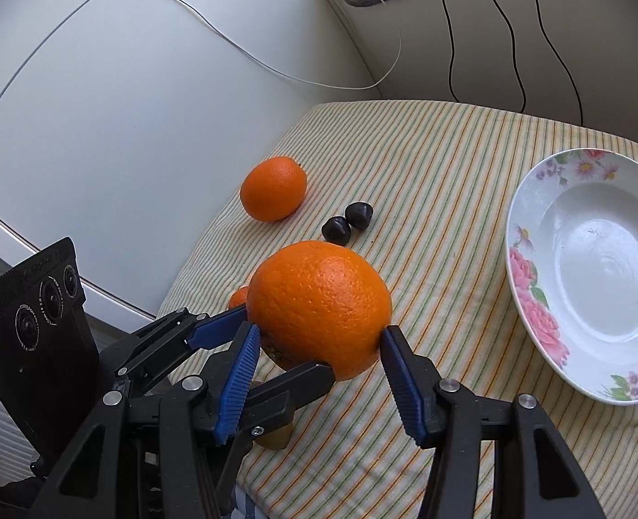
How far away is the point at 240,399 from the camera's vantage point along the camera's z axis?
81mm

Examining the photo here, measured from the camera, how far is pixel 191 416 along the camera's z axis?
6.1 centimetres

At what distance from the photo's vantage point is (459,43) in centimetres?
28.9

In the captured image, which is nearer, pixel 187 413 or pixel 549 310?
pixel 187 413

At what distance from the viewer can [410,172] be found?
9.81 inches

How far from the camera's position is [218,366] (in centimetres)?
8.4

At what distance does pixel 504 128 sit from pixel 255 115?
0.341 m

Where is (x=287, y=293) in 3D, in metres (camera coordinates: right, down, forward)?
(-0.012, 0.013, 0.110)

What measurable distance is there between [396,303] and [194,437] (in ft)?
0.538

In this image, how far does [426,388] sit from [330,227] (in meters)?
0.179

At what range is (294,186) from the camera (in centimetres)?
27.6

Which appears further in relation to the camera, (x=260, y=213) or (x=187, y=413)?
(x=260, y=213)

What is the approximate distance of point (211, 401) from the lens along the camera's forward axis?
6.9 cm

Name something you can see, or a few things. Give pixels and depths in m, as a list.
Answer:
- plate [542, 316]: 0.111 m

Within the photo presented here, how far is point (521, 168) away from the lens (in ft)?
0.611

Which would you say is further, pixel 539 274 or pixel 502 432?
pixel 539 274

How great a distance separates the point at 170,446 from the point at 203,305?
272mm

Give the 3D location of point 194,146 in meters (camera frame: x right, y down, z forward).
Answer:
(-0.171, -0.157, 0.337)
